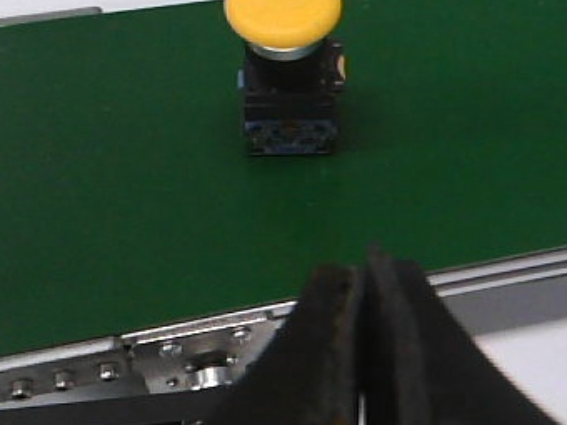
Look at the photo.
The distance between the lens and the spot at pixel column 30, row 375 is 29 cm.
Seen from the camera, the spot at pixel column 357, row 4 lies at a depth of 36 cm.
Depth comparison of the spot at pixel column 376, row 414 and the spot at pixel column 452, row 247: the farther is the spot at pixel column 452, row 247.
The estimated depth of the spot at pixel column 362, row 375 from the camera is 11 cm.
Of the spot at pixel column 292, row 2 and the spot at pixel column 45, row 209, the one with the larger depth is the spot at pixel column 45, row 209.
